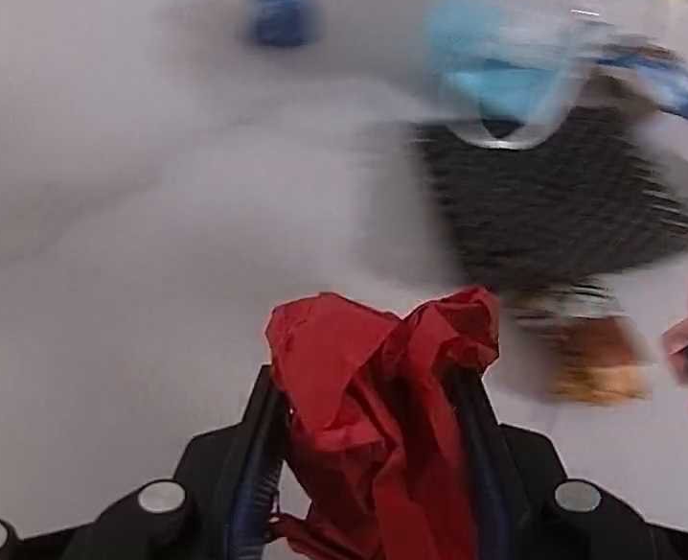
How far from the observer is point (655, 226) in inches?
10.08

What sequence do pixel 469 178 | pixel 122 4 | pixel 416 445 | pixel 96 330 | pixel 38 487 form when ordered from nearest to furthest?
pixel 416 445 → pixel 38 487 → pixel 96 330 → pixel 469 178 → pixel 122 4

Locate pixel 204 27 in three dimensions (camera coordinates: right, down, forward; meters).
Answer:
(-0.081, -0.144, 0.311)

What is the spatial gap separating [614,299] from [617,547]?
0.216m

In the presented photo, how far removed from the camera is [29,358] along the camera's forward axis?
0.221m

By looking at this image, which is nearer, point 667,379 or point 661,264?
point 667,379

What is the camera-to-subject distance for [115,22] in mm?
308

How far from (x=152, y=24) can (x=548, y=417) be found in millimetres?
295

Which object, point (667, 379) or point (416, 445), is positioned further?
point (667, 379)

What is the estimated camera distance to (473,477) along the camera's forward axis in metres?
0.092

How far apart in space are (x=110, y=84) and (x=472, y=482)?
0.280 metres

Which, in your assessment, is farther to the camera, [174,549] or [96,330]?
[96,330]

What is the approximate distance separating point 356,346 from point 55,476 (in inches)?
6.27

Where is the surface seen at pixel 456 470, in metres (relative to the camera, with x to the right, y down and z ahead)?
(0.019, 0.033, 0.098)

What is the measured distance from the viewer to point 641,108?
0.314 m

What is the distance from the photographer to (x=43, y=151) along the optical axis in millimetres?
264

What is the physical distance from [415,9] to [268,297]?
210 millimetres

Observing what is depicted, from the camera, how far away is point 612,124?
0.288 metres

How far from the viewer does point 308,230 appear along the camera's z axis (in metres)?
0.260

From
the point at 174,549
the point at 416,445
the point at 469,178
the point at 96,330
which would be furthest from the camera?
the point at 469,178

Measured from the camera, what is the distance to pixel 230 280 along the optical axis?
246 mm

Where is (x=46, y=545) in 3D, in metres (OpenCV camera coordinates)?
(-0.044, 0.040, 0.073)
